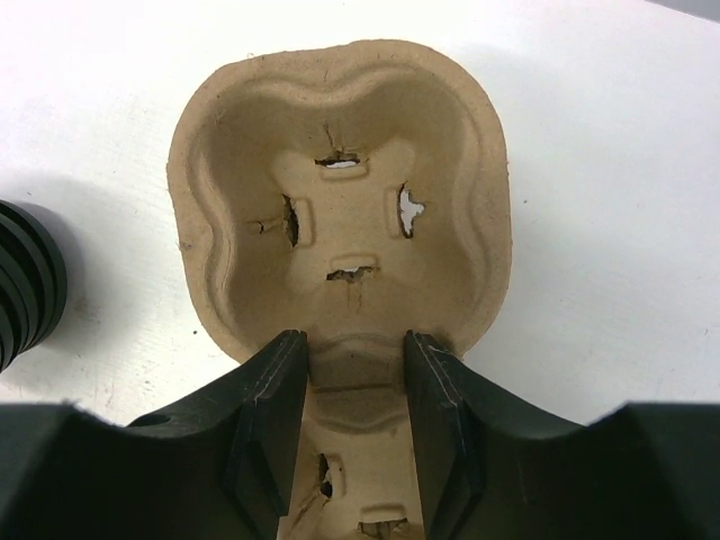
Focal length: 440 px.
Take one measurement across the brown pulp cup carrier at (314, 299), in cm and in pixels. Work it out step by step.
True size ≈ 9.7 cm
Endpoints: (199, 316), (508, 272)
Size in the image = √((508 − 199)² + (316 − 272)²) = 312 px
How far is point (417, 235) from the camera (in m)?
0.16
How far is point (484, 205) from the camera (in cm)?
12.9
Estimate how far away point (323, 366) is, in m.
0.14
